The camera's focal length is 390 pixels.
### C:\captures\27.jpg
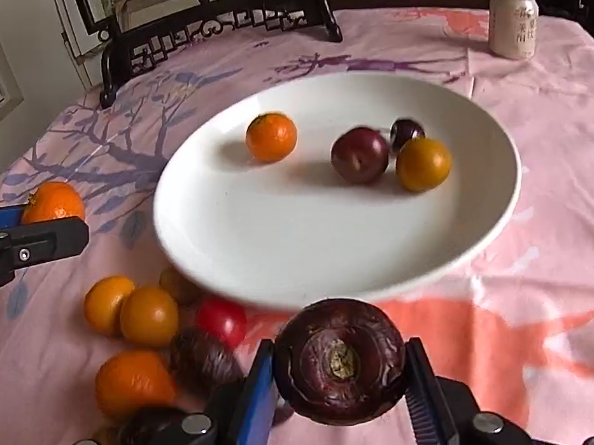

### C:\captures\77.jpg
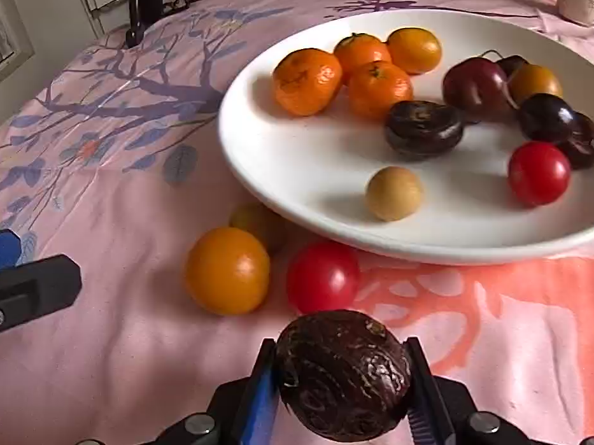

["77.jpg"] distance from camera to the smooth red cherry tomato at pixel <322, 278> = 5.6 inches
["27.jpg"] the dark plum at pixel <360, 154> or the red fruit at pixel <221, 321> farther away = the dark plum
